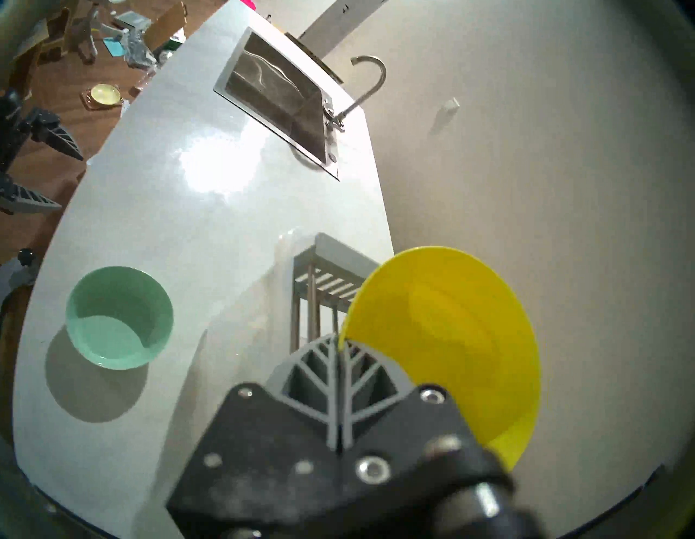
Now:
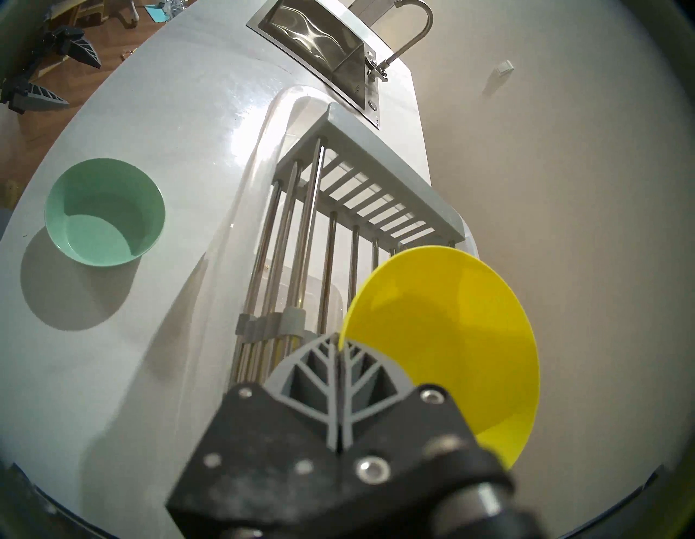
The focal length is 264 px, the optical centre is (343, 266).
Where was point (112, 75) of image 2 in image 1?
[94, 160]
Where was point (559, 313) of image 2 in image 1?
hidden
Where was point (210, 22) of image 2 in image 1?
[180, 91]
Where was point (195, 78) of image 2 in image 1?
[174, 159]
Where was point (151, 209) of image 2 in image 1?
[157, 304]
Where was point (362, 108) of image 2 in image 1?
[323, 162]
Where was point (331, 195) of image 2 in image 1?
[318, 288]
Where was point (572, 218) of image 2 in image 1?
[514, 247]
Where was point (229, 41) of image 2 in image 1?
[200, 113]
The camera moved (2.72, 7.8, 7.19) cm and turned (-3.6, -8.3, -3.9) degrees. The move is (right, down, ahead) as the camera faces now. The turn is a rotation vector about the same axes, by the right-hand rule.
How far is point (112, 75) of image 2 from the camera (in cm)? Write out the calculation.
Same point in image 1: (94, 160)
Lens distortion: too large to triangulate
Depth ≈ 28.2 cm
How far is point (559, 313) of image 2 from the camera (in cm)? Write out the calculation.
Same point in image 1: hidden, so can't triangulate
Depth ≈ 71.3 cm
